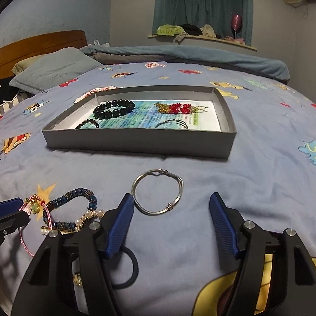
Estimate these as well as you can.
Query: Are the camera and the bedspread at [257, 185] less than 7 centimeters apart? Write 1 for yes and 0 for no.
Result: 0
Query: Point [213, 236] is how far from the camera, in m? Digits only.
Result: 0.092
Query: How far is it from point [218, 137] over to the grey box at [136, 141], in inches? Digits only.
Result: 3.6
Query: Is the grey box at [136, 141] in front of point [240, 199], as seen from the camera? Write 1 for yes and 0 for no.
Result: 0
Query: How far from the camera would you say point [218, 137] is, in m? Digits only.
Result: 0.145
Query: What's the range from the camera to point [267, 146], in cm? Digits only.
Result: 17.1
